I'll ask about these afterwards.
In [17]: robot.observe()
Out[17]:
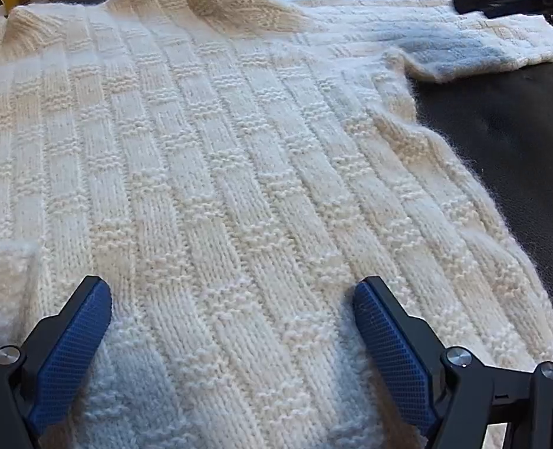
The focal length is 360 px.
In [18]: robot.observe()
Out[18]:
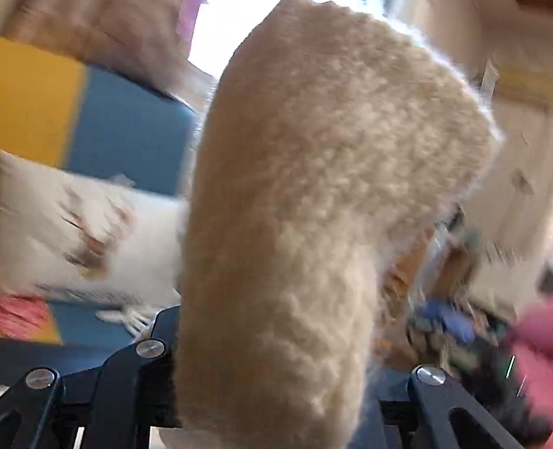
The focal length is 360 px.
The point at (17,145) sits 67.3 cm from the camera.
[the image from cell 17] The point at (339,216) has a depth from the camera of 13.2 cm.
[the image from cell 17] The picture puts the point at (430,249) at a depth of 12.6 cm.
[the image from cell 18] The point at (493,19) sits 243.3 cm from the camera.
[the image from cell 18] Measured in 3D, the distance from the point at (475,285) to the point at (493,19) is 232.7 cm.
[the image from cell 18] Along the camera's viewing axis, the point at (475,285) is 273.5 cm out.
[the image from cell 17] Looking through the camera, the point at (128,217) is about 12.3 cm away.
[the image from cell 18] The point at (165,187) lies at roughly 101.2 cm from the camera.
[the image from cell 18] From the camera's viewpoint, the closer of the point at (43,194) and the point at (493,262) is the point at (43,194).
